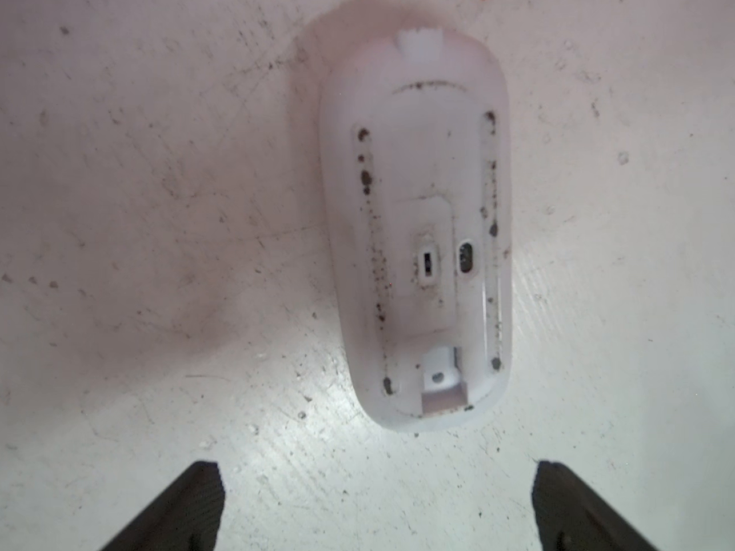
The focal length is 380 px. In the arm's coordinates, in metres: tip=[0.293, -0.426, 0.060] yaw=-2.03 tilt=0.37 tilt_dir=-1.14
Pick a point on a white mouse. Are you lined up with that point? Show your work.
White mouse: pixel (418, 239)
Spot straight below the gripper: (346, 394)
Offset right in the picture ≈ 0.016 m
Offset up in the picture ≈ 0.055 m
Picture right, in the arm's axes = (cos(yaw), sin(yaw)) = (cos(-2.03), sin(-2.03)) = (-0.443, -0.896)
Picture up, in the arm's axes = (-sin(yaw), cos(yaw)) = (0.896, -0.443)
Move = offset right × picture right + offset up × picture up = 0.016 × (-0.443, -0.896) + 0.055 × (0.896, -0.443) = (0.042, -0.039) m
New position = tip + move = (0.293, -0.426) + (0.042, -0.039) = (0.335, -0.465) m
Distance to move = √(0.042² + (-0.039)²) = 0.057 m
Lined up (within 0.02 m)? 0.057 ≥ 0.02, so no
